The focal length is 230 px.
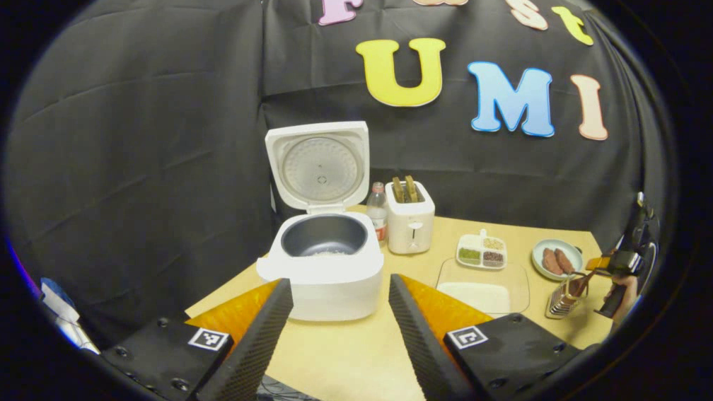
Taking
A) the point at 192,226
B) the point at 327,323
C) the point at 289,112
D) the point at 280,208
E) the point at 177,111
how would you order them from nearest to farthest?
the point at 327,323 → the point at 177,111 → the point at 192,226 → the point at 289,112 → the point at 280,208

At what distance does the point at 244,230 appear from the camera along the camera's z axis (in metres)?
1.008

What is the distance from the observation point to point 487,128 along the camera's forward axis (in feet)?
2.376

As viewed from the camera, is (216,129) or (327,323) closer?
(327,323)

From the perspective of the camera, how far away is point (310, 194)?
2.060 feet

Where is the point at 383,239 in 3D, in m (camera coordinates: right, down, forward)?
(0.089, 0.144, 0.721)

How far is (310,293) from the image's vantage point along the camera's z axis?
368 millimetres

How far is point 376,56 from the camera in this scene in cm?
74.3

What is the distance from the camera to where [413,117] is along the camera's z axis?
0.819 m

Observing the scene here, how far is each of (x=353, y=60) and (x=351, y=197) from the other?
0.687m

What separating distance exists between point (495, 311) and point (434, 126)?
752 millimetres

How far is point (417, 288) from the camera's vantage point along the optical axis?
0.124 metres

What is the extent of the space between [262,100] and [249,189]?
556mm

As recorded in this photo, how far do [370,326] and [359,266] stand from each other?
202 millimetres

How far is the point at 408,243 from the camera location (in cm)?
66.9

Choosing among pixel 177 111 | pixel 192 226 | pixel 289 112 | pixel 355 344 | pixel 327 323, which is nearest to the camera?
pixel 355 344

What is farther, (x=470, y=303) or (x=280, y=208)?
(x=280, y=208)

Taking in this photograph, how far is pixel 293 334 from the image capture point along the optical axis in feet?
1.353

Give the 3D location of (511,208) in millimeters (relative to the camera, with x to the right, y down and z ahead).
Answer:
(669, 56, 802)

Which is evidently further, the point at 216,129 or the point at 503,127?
the point at 216,129

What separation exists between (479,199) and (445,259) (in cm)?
37.7

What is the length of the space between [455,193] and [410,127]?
0.359 metres

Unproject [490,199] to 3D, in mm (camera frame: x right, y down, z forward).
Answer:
(565, 4, 830)
